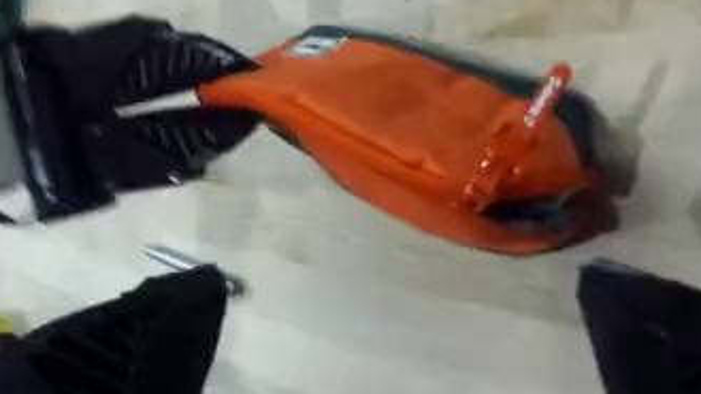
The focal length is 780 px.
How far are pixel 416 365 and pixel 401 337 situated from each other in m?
0.019

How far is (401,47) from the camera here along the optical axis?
431 millimetres

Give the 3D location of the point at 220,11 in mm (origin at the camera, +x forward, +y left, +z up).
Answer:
(582, 94, 135)

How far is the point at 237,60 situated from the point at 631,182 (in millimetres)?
211

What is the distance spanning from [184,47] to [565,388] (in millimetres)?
257

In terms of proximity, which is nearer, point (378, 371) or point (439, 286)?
point (439, 286)

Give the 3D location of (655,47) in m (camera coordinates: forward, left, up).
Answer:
(0.322, -0.128, 0.063)

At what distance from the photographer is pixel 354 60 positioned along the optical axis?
1.263 feet

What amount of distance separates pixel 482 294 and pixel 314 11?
0.213 metres

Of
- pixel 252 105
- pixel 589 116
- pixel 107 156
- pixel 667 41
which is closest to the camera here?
pixel 667 41

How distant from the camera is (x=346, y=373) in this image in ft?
1.619

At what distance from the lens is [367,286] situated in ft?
1.553

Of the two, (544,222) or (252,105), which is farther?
(252,105)

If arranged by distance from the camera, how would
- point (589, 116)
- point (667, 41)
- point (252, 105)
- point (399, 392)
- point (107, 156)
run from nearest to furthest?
point (667, 41) → point (589, 116) → point (252, 105) → point (107, 156) → point (399, 392)

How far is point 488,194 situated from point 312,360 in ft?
0.860

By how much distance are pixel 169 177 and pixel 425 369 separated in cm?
17.6

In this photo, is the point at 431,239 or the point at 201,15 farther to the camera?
the point at 201,15

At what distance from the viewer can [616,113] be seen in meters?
0.337

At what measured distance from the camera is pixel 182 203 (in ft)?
2.117

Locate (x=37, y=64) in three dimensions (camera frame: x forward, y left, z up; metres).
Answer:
(0.413, 0.160, 0.067)

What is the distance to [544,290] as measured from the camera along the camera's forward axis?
0.371 meters

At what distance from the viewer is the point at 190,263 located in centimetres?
63.0

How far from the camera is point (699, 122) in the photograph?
1.011 ft
